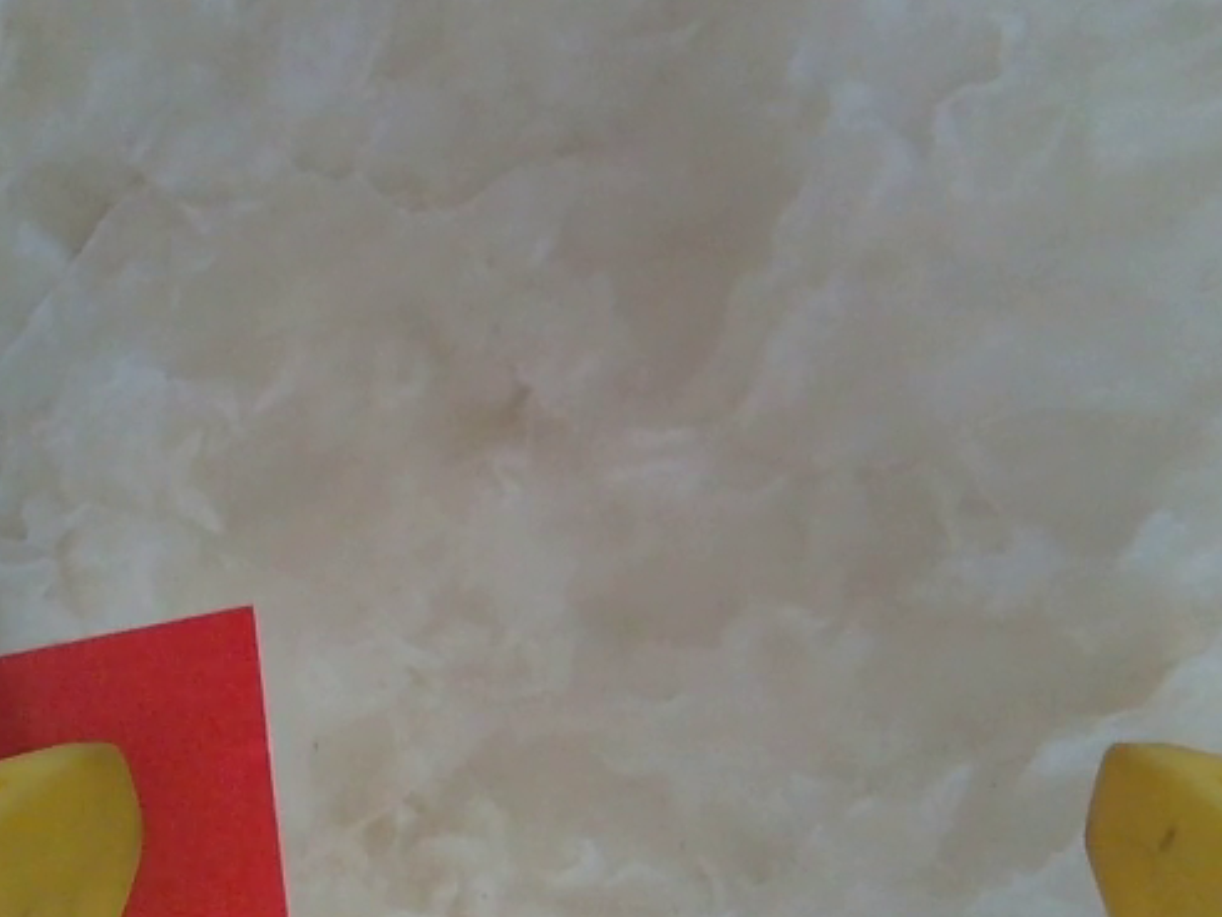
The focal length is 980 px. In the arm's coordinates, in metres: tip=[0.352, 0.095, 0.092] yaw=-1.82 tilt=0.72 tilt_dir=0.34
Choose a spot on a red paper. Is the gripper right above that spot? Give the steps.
Red paper: at (170, 694)
Where the gripper would land: (825, 687)
Gap right in the image ≈ -0.153 m
Gap up in the image ≈ -0.009 m
Image right, in the arm's axes = (cos(yaw), sin(yaw)) = (cos(-1.82), sin(-1.82)) = (-0.247, -0.969)
Image up, in the arm's axes = (-sin(yaw), cos(yaw)) = (0.969, -0.247)
Move = gap right × image right + gap up × image up = -0.153 × (-0.247, -0.969) + (-0.009) × (0.969, -0.247) = (0.029, 0.150) m
New position = tip + move = (0.352, 0.095) + (0.029, 0.150) = (0.381, 0.245) m
Distance to move = √(0.029² + 0.150²) = 0.153 m
Lined up (within 0.02 m)? 0.153 ≥ 0.02, so no
